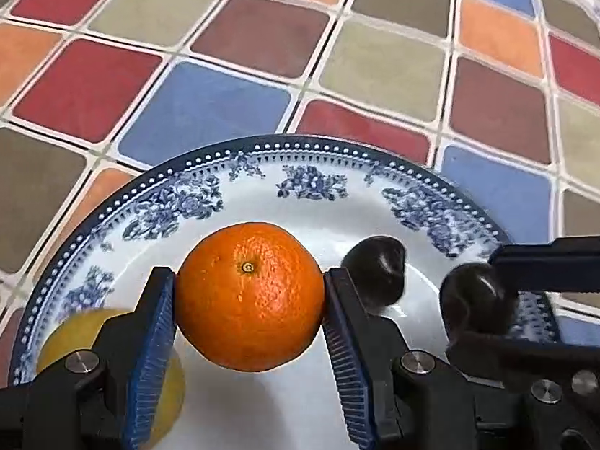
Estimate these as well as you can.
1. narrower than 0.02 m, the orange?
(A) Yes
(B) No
B
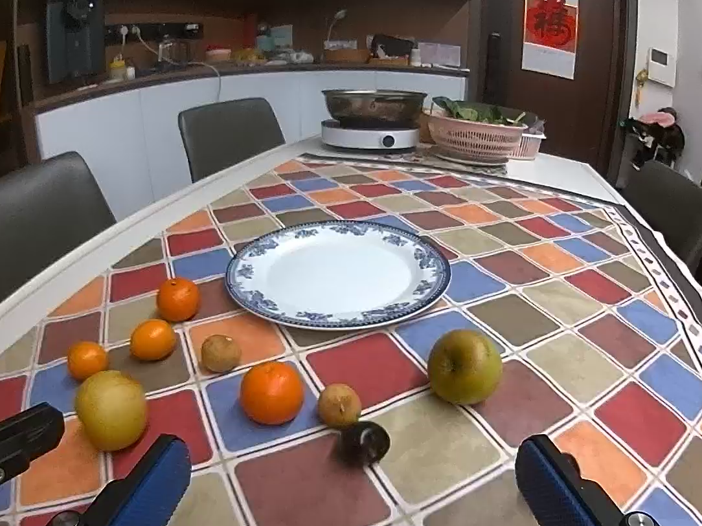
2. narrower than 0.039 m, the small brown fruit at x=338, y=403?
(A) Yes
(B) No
A
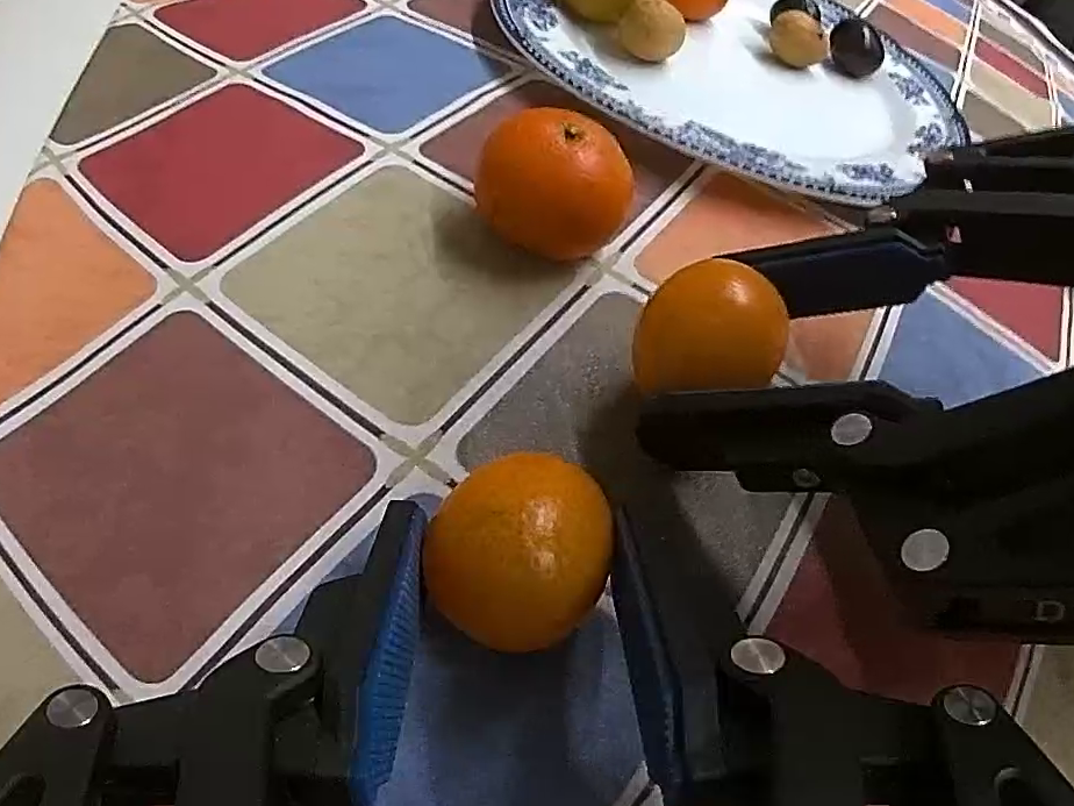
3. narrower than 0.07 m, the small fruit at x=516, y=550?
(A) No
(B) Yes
B
